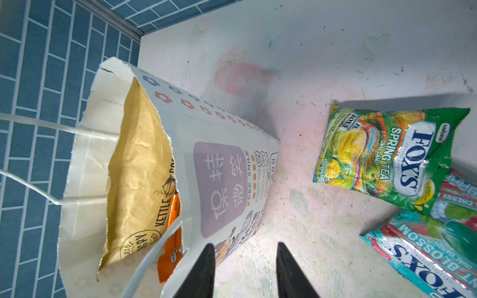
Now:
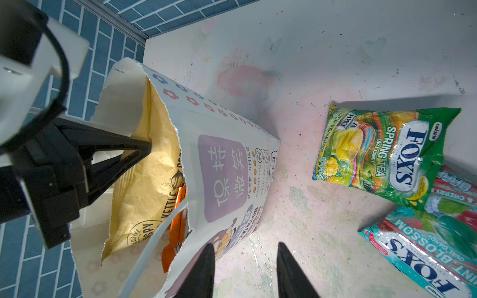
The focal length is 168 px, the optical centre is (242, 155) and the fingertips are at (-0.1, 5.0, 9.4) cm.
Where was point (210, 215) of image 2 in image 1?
[207, 230]
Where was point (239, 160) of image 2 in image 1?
[237, 166]
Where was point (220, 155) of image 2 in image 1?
[218, 163]
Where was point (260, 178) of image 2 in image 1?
[260, 183]
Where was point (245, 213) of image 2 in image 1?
[244, 221]
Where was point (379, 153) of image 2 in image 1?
[383, 155]
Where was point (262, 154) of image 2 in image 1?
[261, 157]
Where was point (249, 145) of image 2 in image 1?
[248, 149]
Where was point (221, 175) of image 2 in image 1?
[219, 185]
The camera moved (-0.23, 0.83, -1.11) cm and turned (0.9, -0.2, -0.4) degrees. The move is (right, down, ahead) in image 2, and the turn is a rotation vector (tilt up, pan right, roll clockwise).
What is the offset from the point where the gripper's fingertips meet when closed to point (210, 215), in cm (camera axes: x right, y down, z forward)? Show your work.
Same point in image 1: (207, 230)
Lens distortion: small
Corrected for the turn = (207, 230) rotated by (-0.9, 0.2, 0.4) degrees = (207, 233)
Shift in y = 233 - 215 = 18 px
Pixels from centre = 233 - 155 = 78 px
Depth = (focal length * move down - pixels from centre * move ahead) / shift = (168 * 0.83 - 78 * (-1.11)) / 18 = (139.44 - (-86.58)) / 18 = 226.02 / 18 = 12.6 cm
Right of the camera: about -2.4 cm
Down from the camera: about 4.2 cm
Offset = (right, down, depth) - fingertips = (-2.4, 4.2, 12.6) - (-0.1, 5.0, 9.4) = (-2.3, -0.8, 3.2) cm
Between the fingers? no
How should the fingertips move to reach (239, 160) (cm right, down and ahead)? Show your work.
Same point in image 1: (237, 166)
Lens distortion: small
Corrected for the turn = (237, 166) rotated by (-0.9, 0.2, 0.4) degrees = (237, 169)
Shift in y = 169 - 160 = 9 px, too small to triangulate
Estimated depth: about 16.2 cm
Right of the camera = (x - centre x) * depth / focal length = (239 - 242) * 16.2 / 168 = -0.3 cm
Down from the camera = (y - centre y) * depth / focal length = (160 - 155) * 16.2 / 168 = 0.5 cm
Offset = (right, down, depth) - fingertips = (-0.3, 0.5, 16.2) - (-0.1, 5.0, 9.4) = (-0.2, -4.5, 6.8) cm
Between the fingers? no
